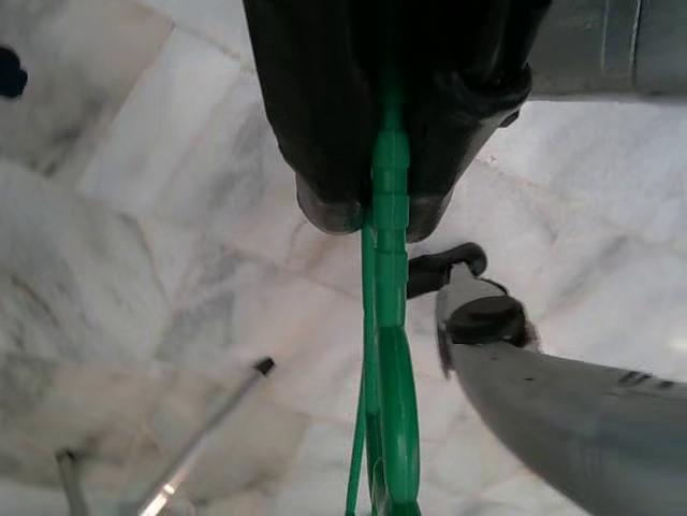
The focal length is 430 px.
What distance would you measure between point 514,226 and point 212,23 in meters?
0.578

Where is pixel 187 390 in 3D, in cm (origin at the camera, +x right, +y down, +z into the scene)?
(-29.9, 24.0, 82.0)

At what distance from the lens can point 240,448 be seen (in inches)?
34.23

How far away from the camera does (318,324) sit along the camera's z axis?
2.543 feet

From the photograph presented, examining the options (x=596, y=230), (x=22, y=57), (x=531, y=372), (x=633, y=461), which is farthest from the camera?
(x=596, y=230)

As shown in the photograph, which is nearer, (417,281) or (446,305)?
(446,305)

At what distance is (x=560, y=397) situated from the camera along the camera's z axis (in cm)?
28.2

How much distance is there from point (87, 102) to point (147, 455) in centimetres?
67.8

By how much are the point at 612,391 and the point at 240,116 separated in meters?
0.603

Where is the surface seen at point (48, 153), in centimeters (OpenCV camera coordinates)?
(-46.4, -17.7, 66.9)

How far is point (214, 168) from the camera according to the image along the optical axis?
26.98 inches

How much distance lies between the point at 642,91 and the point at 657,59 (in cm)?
1.5

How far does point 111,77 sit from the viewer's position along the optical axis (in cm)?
64.0

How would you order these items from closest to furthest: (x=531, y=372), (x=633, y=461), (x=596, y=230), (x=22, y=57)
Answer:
1. (x=633, y=461)
2. (x=531, y=372)
3. (x=22, y=57)
4. (x=596, y=230)

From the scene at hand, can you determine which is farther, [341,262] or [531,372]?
[341,262]

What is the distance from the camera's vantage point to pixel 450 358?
44.3cm

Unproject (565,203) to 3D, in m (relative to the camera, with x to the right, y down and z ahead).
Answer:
(0.381, -0.106, 0.728)

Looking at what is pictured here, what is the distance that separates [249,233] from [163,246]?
0.485ft

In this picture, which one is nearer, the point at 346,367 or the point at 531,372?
the point at 531,372

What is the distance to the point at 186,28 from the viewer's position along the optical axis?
2.053 feet

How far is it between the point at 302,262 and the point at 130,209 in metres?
0.295

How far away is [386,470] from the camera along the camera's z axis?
0.209 ft

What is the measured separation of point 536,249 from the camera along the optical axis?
75.0cm
